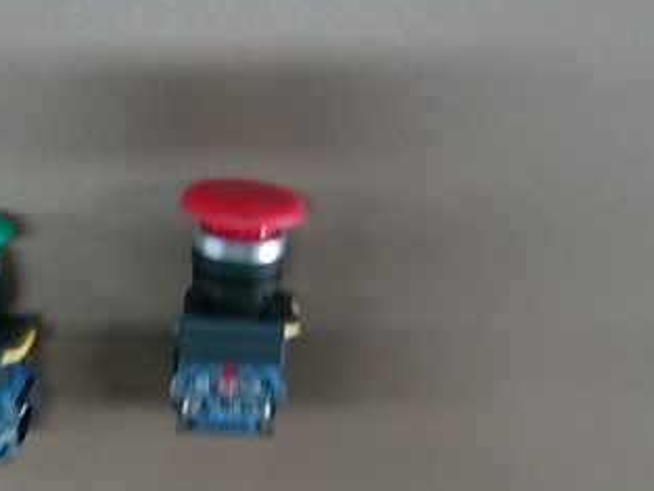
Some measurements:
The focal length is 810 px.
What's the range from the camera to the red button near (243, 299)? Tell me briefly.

Maybe 0.251 m.

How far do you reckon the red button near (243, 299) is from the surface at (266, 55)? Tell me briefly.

0.077 m

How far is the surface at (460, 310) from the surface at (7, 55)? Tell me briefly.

I get 0.172 m.

